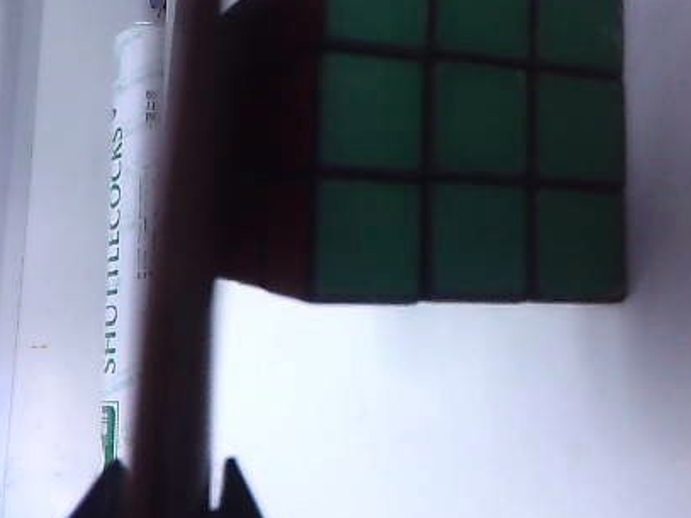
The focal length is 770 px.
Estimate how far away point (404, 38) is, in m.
0.12
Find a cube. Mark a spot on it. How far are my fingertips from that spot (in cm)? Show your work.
Where the fingertips would meet: at (178, 469), depth: about 9.6 cm
Cube: at (428, 141), depth: about 12.0 cm
Forward = object depth - fingertip depth = 12.0 - 9.6 = 2.4 cm
Right of the fingertips: about 3.7 cm
Down from the fingertips: about -4.1 cm
Straight-line distance = sqrt(forward^2 + right^2 + down^2) = sqrt(2.4^2 + 3.7^2 + (-4.1)^2) = 6.0 cm
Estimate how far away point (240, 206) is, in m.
0.14
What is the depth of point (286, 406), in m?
0.28
